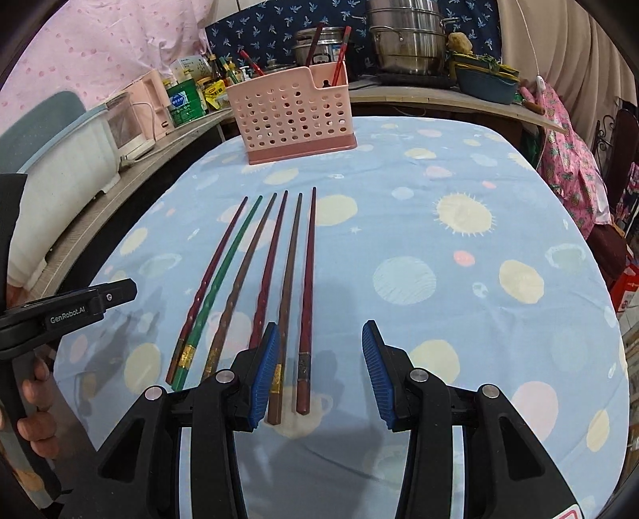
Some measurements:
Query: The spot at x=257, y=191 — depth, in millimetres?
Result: 314 millimetres
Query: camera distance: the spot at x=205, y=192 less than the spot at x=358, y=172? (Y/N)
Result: N
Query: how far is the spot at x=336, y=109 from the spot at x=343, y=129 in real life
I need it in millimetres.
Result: 38 millimetres
